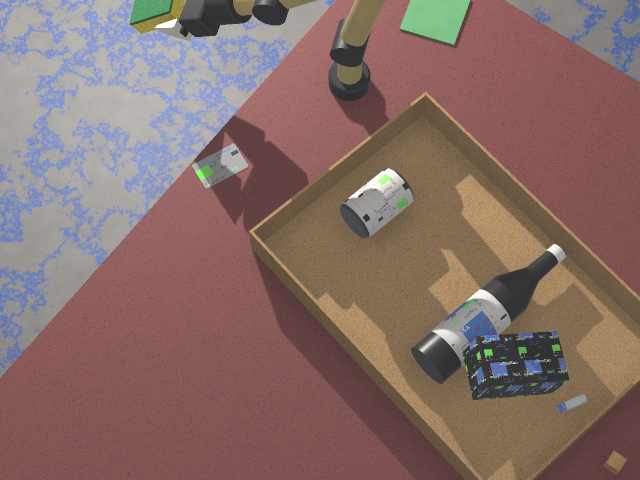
> From the box at [515, 365], how far is the card at [220, 166], in m? Round it.
0.6 meters
> Distance of the bottle at [482, 316] relative to the spot at [442, 444], in m? Round it.
0.2 meters
> The can at [377, 203] is how far from the camera, in m? Round it.
2.0 meters
> How far does the camera sit from the card at [220, 166], in m? Round it.
2.1 meters
> how far away is the box at [515, 365] from the camera in this shot
Give it in m. Round it.
1.9 meters
> What distance is the bottle at [482, 316] from the camera at, in m? Round it.
2.0 meters
> Compute the depth of the spot at [442, 444] in camera coordinates. Give it in m. Round it.
1.9 meters
> Tell me how far into the scene the spot at [454, 188] sits, measured from the camera. Give it in m. Round it.
2.1 meters
